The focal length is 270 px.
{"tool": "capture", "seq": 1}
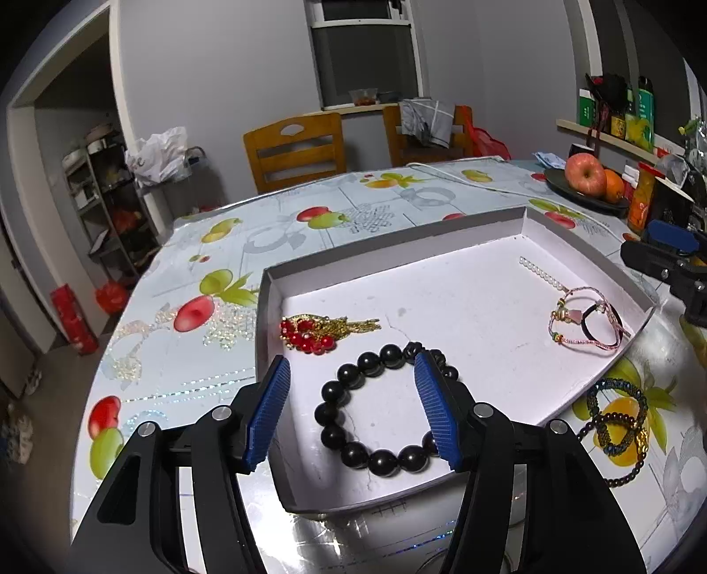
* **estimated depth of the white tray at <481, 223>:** 25.7cm
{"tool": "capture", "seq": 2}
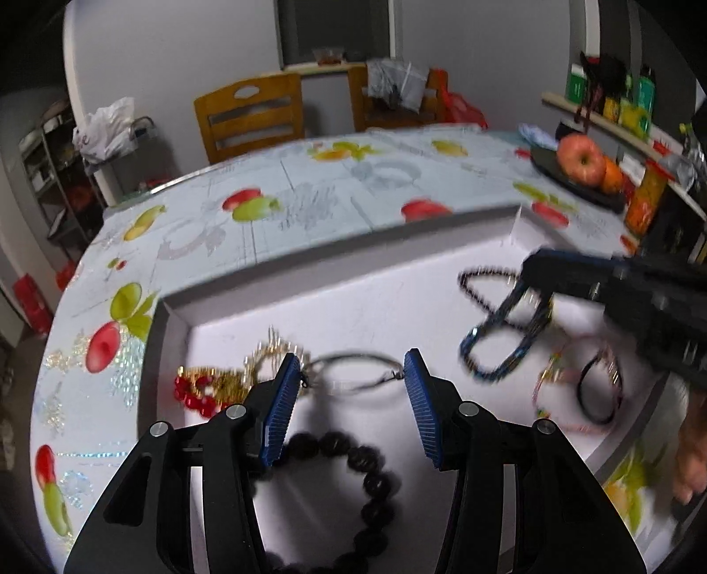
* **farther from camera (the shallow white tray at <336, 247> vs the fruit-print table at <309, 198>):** The fruit-print table
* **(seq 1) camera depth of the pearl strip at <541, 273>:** 21.8cm
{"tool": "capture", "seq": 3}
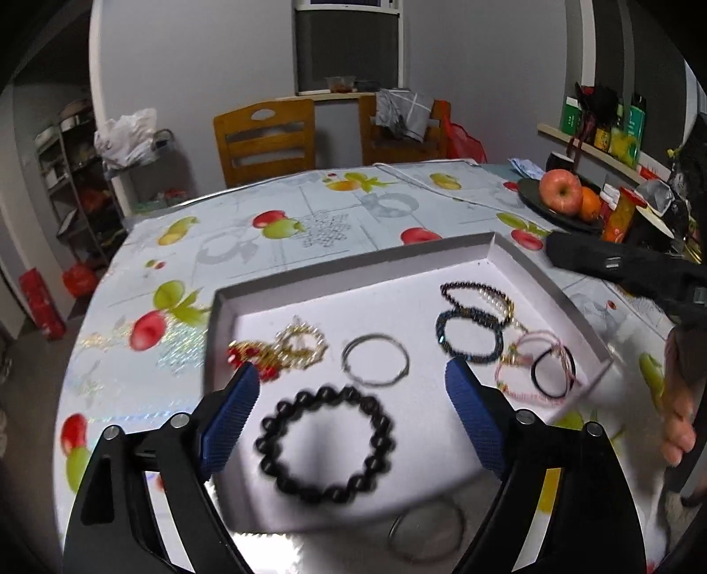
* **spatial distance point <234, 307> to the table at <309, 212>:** 21.1cm
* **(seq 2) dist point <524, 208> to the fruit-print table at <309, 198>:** 21.7cm
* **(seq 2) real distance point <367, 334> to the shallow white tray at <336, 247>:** 5.8cm
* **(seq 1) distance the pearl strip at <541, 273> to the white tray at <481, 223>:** 8.2cm
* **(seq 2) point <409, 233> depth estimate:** 18.2cm
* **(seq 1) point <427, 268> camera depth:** 24.9cm
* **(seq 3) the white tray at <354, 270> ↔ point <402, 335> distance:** 7.3cm
